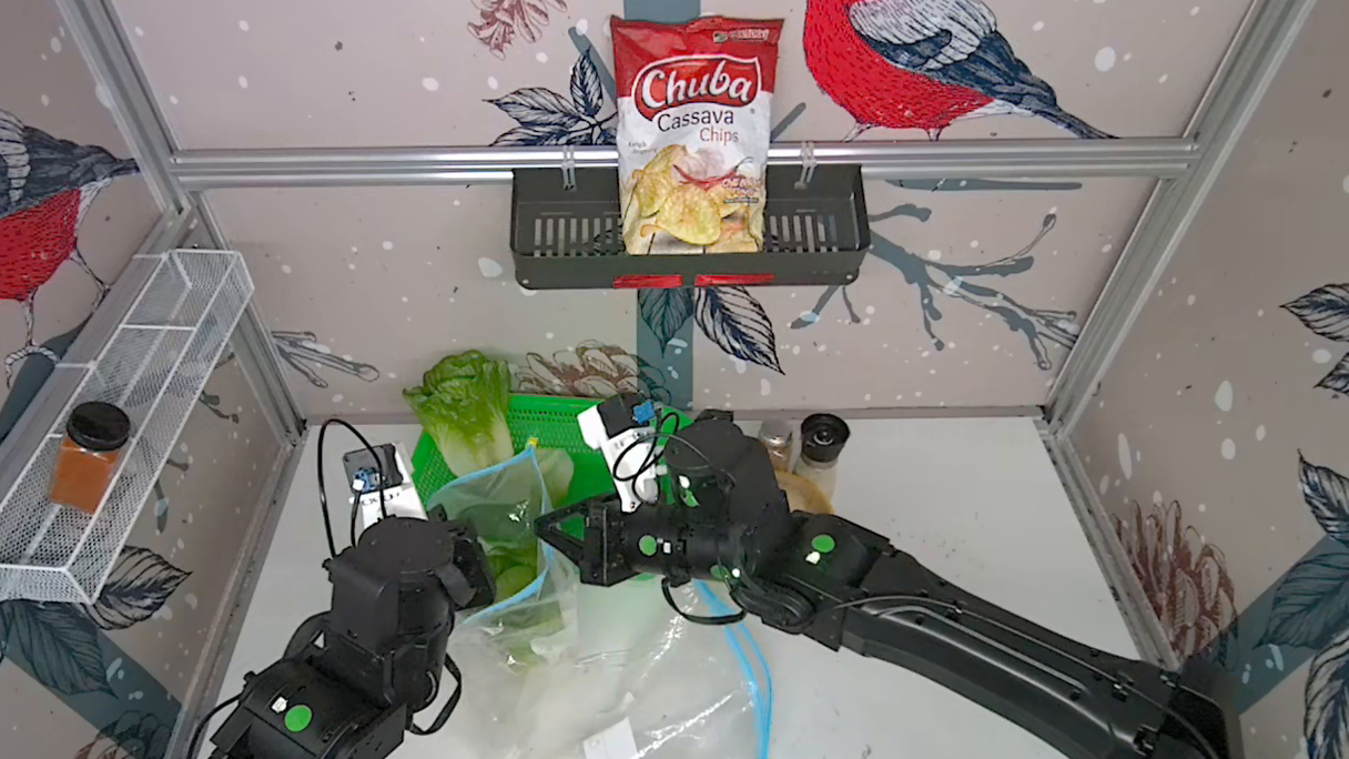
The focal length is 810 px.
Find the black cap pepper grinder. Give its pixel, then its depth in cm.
(825, 434), 105.4 cm
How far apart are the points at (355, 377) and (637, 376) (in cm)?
43.1
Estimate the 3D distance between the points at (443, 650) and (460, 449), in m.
0.556
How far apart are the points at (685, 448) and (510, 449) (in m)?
0.585
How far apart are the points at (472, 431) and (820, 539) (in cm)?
60.3
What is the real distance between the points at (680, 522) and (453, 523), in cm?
17.3
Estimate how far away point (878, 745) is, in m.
0.910
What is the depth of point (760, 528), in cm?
55.6
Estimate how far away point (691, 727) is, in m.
0.836
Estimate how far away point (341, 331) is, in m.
1.178
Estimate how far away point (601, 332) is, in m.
1.186
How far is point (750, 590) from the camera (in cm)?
55.1
